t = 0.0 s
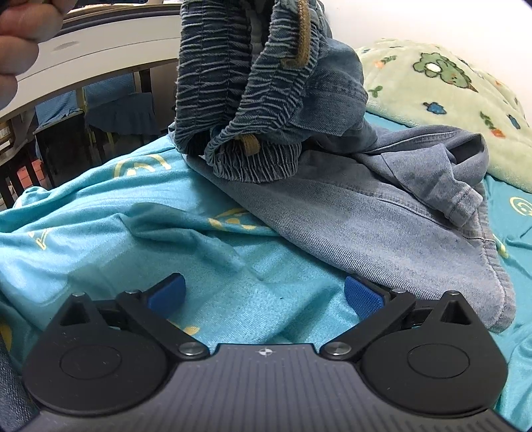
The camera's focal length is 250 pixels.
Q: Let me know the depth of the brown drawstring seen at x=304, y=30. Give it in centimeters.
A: Depth: 10.7 cm.
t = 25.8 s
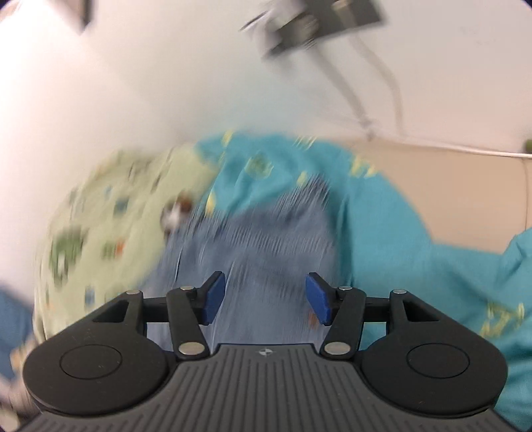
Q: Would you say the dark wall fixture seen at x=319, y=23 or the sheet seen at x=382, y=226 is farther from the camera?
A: The dark wall fixture, by depth.
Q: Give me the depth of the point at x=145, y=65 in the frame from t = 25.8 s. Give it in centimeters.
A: Approximately 65.5 cm.
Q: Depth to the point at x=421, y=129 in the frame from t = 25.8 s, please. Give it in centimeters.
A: I'd estimate 32.7 cm.
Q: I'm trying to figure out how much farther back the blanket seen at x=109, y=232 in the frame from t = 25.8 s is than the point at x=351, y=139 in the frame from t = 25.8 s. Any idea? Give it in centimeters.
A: 14.2 cm.
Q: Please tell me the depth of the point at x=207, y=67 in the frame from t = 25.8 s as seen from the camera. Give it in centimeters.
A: 51.7 cm from the camera.
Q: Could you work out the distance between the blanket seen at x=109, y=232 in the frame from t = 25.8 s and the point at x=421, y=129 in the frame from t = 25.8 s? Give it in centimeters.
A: Approximately 73.9 cm.
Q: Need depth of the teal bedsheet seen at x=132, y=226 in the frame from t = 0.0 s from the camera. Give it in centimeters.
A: The teal bedsheet seen at x=132, y=226 in the frame from t = 0.0 s sits about 17.9 cm away.
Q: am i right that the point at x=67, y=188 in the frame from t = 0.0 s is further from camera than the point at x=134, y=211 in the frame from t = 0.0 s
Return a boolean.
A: true
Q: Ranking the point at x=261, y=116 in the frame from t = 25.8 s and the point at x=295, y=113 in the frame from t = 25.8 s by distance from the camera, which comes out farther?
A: The point at x=261, y=116 in the frame from t = 25.8 s is more distant.
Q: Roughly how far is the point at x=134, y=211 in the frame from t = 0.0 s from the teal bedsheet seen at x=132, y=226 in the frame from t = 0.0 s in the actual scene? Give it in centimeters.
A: roughly 1.4 cm
